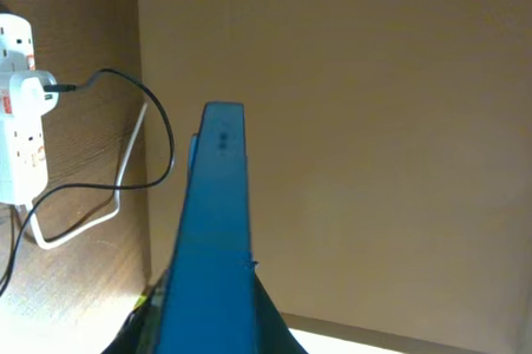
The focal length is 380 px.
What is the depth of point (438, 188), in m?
0.703
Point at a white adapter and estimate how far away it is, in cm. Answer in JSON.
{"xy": [17, 99], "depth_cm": 37.2}
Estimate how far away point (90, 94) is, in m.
0.604
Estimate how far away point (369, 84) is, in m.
0.683
